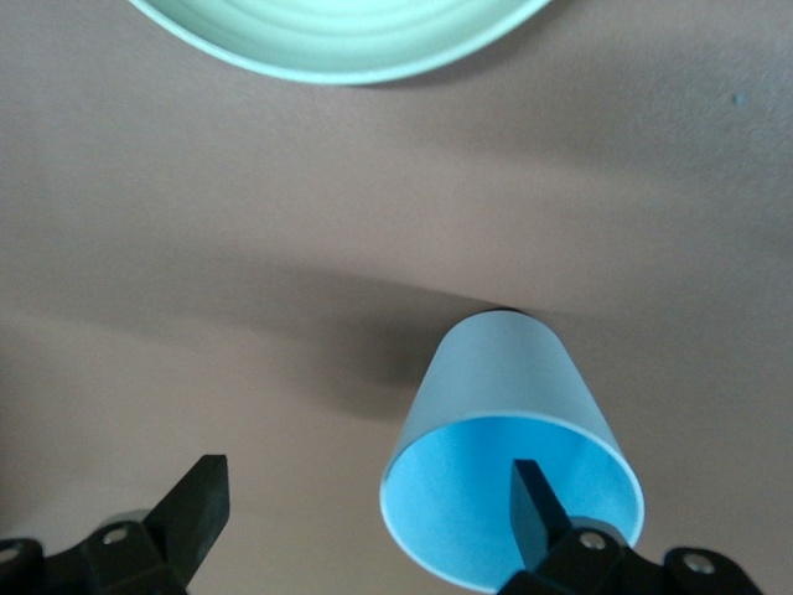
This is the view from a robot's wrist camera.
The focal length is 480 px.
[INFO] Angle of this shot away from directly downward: 27°
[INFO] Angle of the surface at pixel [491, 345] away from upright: 9°
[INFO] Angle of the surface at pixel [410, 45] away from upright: 36°
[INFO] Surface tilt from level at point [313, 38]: 42°
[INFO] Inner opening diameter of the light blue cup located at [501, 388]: 7 centimetres
